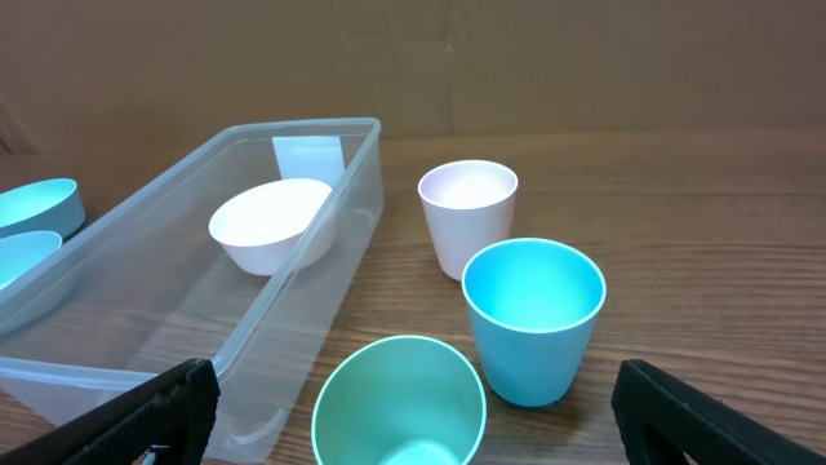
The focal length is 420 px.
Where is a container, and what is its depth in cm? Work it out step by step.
Pixel: (138, 301)
Endpoints: (101, 219), (329, 325)
Apparent size = √((329 − 101)² + (325 − 219)²) = 251 px
Real size ≈ 19.8 cm
Distance from the camera = focal length × real size / apparent size = 420 × 19.8 / 251 = 33.1 cm
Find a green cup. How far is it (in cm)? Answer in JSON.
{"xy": [400, 413], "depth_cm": 23.0}
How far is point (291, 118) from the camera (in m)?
0.658
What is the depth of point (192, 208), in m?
0.409
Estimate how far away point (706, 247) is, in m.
0.355
